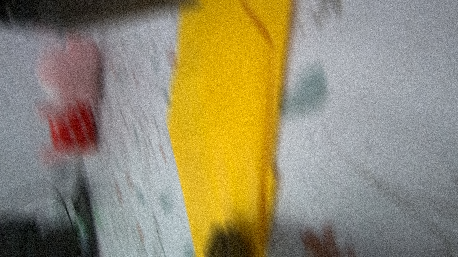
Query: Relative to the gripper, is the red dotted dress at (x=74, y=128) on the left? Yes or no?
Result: yes
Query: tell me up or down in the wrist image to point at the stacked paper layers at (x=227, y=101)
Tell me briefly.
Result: Up, toward the stacked paper layers at (x=227, y=101).
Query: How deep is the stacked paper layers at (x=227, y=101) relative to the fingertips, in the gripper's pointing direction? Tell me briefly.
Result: Approx. 3.3 cm.
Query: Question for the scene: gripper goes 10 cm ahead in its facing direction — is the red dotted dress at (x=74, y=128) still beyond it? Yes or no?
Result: yes
